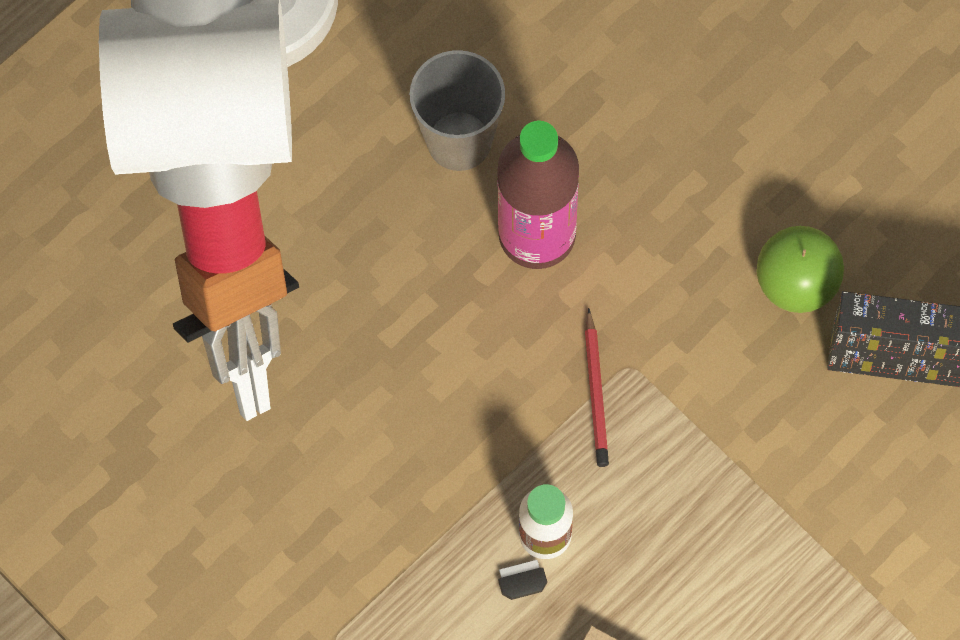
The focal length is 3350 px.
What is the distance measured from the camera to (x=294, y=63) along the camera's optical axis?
2875mm

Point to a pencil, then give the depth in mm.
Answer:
(596, 393), 2767 mm

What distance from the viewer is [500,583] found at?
8.908ft

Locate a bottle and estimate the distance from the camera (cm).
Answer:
(537, 197), 267.2 cm

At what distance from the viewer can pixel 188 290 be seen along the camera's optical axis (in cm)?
232.7

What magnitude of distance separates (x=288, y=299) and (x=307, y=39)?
22.6 cm

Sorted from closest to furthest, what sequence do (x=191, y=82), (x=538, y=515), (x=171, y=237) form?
(x=191, y=82) < (x=538, y=515) < (x=171, y=237)

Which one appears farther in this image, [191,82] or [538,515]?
[538,515]

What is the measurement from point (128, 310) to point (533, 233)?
13.82 inches

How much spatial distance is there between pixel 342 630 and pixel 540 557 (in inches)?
6.75

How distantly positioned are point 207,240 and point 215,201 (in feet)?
0.16

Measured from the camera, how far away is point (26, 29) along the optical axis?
154.48 inches

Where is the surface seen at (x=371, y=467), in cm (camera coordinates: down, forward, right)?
(12.1, 275.9, -8.9)

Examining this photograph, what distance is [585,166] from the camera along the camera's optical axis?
9.336 feet

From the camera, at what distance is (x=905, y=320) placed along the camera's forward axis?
269.4 centimetres

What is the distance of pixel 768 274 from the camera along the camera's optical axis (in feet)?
9.04

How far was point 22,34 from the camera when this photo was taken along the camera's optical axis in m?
3.92

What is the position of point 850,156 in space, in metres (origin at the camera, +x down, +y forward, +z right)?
(-0.139, 2.846, 0.315)
